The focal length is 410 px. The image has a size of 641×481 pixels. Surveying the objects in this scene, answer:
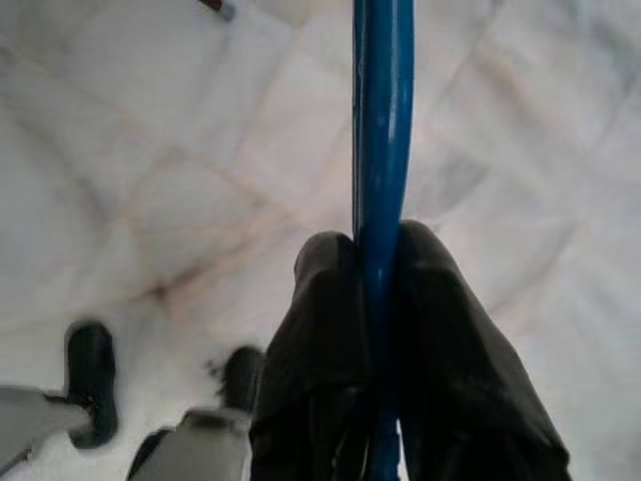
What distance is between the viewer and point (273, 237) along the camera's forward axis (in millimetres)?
649

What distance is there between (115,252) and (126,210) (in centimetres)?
6.8

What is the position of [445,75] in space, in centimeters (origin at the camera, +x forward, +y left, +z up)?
(69.0, -21.2, 27.3)

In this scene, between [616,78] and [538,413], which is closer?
[538,413]

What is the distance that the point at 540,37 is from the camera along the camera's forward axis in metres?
0.733

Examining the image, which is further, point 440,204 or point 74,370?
point 440,204

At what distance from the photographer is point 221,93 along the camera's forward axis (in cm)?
67.1

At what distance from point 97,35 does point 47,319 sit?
525mm

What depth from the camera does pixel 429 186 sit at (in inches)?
26.27

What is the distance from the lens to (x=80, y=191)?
0.653 m

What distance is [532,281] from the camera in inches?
26.19

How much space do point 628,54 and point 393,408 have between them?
38.17 inches

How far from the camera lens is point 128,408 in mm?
619

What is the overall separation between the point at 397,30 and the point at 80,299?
70.0 centimetres

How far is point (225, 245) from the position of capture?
64.5 cm

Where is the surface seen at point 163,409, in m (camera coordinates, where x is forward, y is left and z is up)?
(0.620, 0.244, -0.271)

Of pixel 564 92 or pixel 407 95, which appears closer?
pixel 407 95
